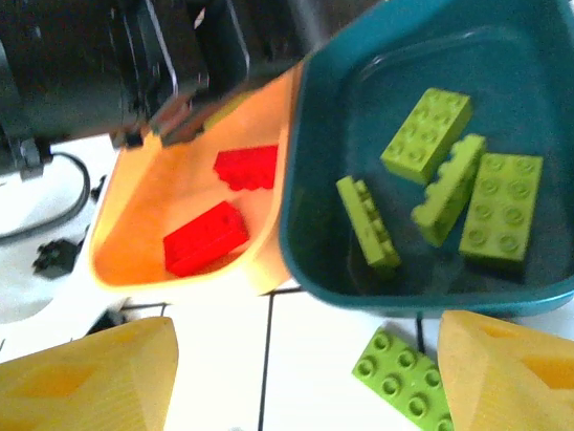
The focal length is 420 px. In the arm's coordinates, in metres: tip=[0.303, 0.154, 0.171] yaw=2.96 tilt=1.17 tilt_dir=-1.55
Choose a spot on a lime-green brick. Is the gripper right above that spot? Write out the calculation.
Lime-green brick: pixel (397, 372)
Going straight down, the gripper lands at: (442, 423)
Error right in the image ≈ -0.018 m
Error up in the image ≈ 0.025 m
Image right, in the arm's axes = (cos(yaw), sin(yaw)) = (cos(2.96), sin(2.96)) = (-0.984, 0.181)
Image up, in the arm's axes = (-sin(yaw), cos(yaw)) = (-0.181, -0.984)
Move = error right × image right + error up × image up = -0.018 × (-0.984, 0.181) + 0.025 × (-0.181, -0.984) = (0.013, -0.028) m
New position = tip + move = (0.303, 0.154) + (0.013, -0.028) = (0.316, 0.126) m
Distance to move = √(0.013² + (-0.028)²) = 0.031 m
Lined up (within 0.02 m)? 0.031 ≥ 0.02, so no
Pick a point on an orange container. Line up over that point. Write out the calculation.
Orange container: pixel (162, 187)
Going straight down, the gripper lands at: (442, 423)
Error right in the image ≈ -0.203 m
Error up in the image ≈ 0.201 m
Image right, in the arm's axes = (cos(yaw), sin(yaw)) = (cos(2.96), sin(2.96)) = (-0.984, 0.181)
Image up, in the arm's axes = (-sin(yaw), cos(yaw)) = (-0.181, -0.984)
Move = error right × image right + error up × image up = -0.203 × (-0.984, 0.181) + 0.201 × (-0.181, -0.984) = (0.163, -0.235) m
New position = tip + move = (0.303, 0.154) + (0.163, -0.235) = (0.466, -0.081) m
Distance to move = √(0.163² + (-0.235)²) = 0.286 m
Lined up to begin with (within 0.02 m)? 0.286 ≥ 0.02, so no
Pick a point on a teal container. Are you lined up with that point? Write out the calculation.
Teal container: pixel (479, 24)
Going straight down, the gripper lands at: (442, 423)
Error right in the image ≈ 0.089 m
Error up in the image ≈ 0.259 m
Image right, in the arm's axes = (cos(yaw), sin(yaw)) = (cos(2.96), sin(2.96)) = (-0.984, 0.181)
Image up, in the arm's axes = (-sin(yaw), cos(yaw)) = (-0.181, -0.984)
Move = error right × image right + error up × image up = 0.089 × (-0.984, 0.181) + 0.259 × (-0.181, -0.984) = (-0.134, -0.239) m
New position = tip + move = (0.303, 0.154) + (-0.134, -0.239) = (0.169, -0.085) m
Distance to move = √((-0.134)² + (-0.239)²) = 0.274 m
Lined up (within 0.02 m)? 0.274 ≥ 0.02, so no
